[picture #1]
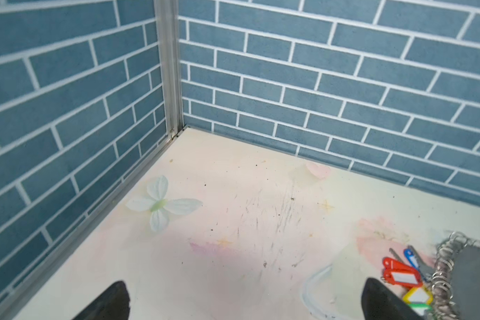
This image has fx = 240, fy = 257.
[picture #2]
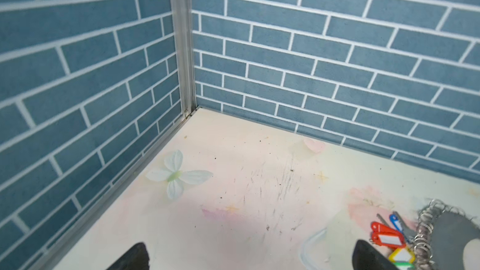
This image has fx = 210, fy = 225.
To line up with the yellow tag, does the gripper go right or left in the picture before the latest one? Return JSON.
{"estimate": "right"}
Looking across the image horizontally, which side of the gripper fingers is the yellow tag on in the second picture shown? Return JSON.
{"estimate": "right"}
